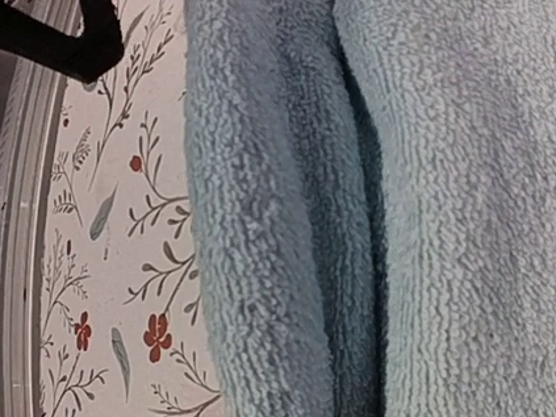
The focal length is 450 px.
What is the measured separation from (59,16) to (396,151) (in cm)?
35.8

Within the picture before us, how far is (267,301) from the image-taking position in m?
0.079

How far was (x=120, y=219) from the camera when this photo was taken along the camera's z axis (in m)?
0.194

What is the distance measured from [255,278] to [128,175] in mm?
136

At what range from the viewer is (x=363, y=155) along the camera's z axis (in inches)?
4.00

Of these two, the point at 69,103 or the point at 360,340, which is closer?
the point at 360,340

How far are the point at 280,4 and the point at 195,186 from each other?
2.07 inches

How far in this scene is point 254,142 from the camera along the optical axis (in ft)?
0.294

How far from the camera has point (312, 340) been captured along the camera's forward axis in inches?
3.12

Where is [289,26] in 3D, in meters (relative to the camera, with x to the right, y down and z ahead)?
(0.003, -0.045, 0.106)

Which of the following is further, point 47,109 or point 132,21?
point 47,109

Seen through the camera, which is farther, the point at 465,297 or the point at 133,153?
the point at 133,153

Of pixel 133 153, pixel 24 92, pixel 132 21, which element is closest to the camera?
pixel 133 153

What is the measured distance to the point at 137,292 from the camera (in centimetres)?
17.5

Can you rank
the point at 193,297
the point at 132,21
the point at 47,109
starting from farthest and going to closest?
the point at 47,109, the point at 132,21, the point at 193,297

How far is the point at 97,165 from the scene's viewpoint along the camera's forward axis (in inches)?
8.65

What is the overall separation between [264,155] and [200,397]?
9.5cm

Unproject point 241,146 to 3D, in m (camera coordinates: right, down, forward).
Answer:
(-0.007, -0.012, 0.089)

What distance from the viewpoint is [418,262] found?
7.9cm

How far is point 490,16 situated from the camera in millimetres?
89

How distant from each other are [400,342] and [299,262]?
0.080ft

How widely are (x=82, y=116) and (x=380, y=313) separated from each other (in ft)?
0.726

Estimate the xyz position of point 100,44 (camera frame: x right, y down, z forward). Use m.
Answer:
(-0.052, -0.048, 0.119)
